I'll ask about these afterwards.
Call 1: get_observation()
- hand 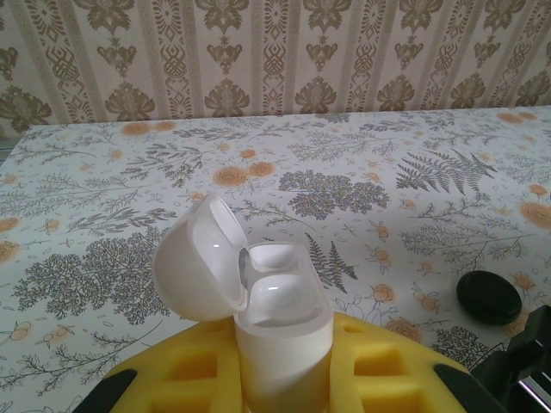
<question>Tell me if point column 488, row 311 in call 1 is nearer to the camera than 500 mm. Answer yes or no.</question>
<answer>Yes.</answer>
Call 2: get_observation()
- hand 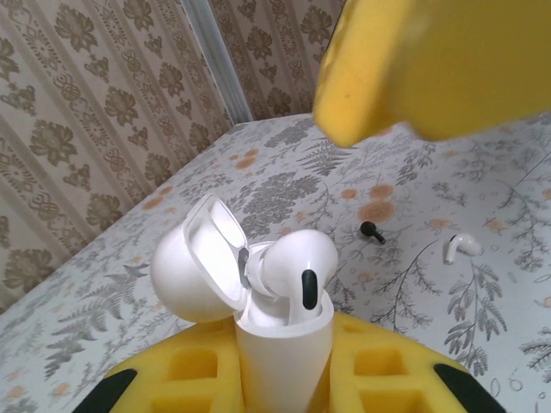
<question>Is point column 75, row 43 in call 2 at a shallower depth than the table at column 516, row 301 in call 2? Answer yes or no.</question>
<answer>No.</answer>
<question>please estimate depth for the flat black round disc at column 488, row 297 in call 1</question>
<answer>276 mm.</answer>
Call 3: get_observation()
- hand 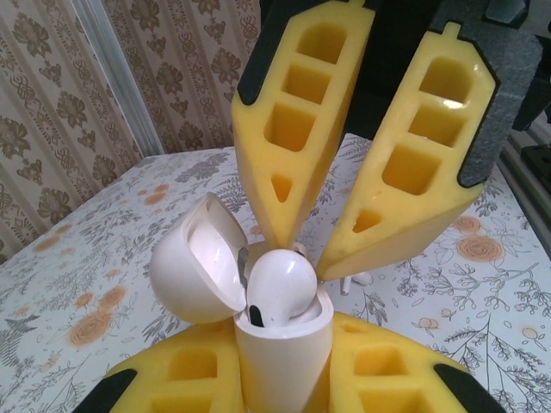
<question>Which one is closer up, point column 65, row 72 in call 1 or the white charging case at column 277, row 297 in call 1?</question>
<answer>The white charging case at column 277, row 297 in call 1.</answer>
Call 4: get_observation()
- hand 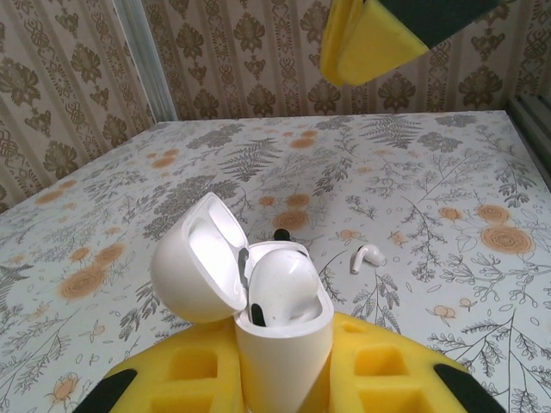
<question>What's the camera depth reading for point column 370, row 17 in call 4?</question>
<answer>138 mm.</answer>
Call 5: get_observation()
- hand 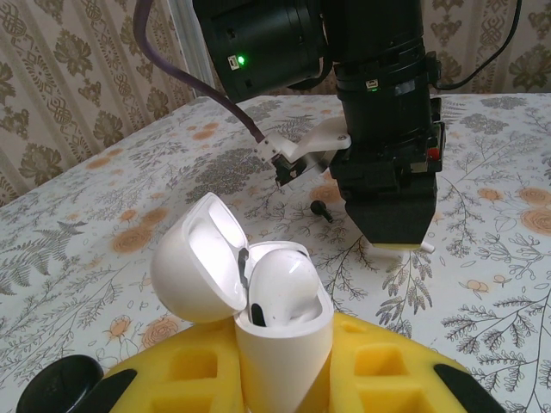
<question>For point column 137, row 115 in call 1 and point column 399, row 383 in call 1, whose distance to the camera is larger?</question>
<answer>Point column 137, row 115 in call 1.</answer>
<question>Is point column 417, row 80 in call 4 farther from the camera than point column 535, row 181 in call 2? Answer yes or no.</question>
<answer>Yes.</answer>
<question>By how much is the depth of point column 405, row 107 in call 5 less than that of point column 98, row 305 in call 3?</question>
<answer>170 mm.</answer>
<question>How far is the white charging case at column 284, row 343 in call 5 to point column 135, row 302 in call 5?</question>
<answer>261 mm.</answer>
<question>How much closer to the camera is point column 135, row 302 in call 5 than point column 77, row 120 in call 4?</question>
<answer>339 mm.</answer>
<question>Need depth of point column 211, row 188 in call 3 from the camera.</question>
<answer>579 mm.</answer>
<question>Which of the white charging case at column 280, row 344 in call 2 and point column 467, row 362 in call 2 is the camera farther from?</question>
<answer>Point column 467, row 362 in call 2.</answer>
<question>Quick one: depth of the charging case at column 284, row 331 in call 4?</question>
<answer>63 mm.</answer>
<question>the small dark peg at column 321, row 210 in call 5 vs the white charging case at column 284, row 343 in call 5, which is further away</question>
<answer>The small dark peg.</answer>
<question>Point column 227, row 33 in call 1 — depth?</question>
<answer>454 mm.</answer>
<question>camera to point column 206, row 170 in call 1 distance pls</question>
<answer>420 mm.</answer>
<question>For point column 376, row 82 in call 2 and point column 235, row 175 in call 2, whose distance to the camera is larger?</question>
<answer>Point column 235, row 175 in call 2.</answer>
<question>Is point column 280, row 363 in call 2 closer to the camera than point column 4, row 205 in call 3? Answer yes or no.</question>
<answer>Yes.</answer>
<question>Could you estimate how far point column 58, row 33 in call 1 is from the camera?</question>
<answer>415 mm.</answer>
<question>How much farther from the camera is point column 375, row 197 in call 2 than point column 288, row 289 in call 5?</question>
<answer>325 mm.</answer>
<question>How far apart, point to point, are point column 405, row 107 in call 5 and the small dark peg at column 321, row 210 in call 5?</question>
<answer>155 mm.</answer>
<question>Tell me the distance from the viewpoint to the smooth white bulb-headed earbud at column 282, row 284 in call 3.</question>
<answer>69 mm.</answer>
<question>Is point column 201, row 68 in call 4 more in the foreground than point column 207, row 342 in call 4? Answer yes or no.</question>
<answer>No.</answer>
